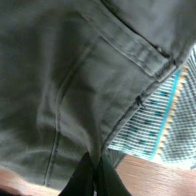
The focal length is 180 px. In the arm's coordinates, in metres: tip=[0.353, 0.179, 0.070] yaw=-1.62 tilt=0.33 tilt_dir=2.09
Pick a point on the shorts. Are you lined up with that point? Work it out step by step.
Shorts: at (31, 81)
Spot straight below the gripper: (119, 89)
Gap right in the image ~ -0.080 m
Gap up in the image ~ 0.001 m
Image right, in the arm's axes = (cos(yaw), sin(yaw)) = (cos(-1.62), sin(-1.62)) = (-0.049, -0.999)
Image up, in the arm's axes = (-sin(yaw), cos(yaw)) = (0.999, -0.049)
Move = gap right * image right + gap up * image up = -0.080 * (-0.049, -0.999) + 0.001 * (0.999, -0.049) = (0.005, 0.080) m
Goal = tip + move = (0.353, 0.179) + (0.005, 0.080) = (0.358, 0.259) m
Length of the move = sqrt(0.005**2 + 0.080**2) = 0.080 m
Lined up (within 0.02 m)? 0.080 >= 0.02, so no
